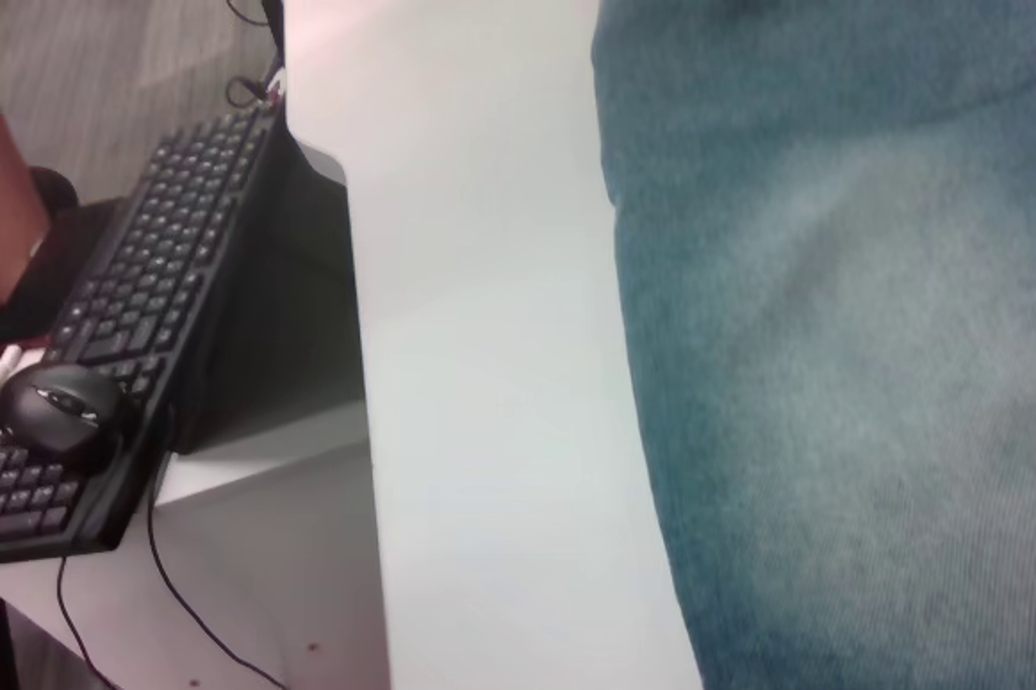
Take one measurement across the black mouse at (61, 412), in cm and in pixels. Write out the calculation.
True size ≈ 5.9 cm
Edges: (40, 455), (84, 367)
Size in the image = √((84 - 40)² + (455 - 367)²) = 98 px
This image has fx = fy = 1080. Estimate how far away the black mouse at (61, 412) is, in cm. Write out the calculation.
Distance from the camera = focal length × true size / size in the image = 1080 × 5.9 / 98 = 65.0 cm
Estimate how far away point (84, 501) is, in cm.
66.0
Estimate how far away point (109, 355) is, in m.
0.688
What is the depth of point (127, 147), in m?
2.182
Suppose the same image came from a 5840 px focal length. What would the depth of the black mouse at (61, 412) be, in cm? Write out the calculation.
Distance from the camera = focal length × true size / size in the image = 5840 × 5.9 / 98 = 351.6 cm
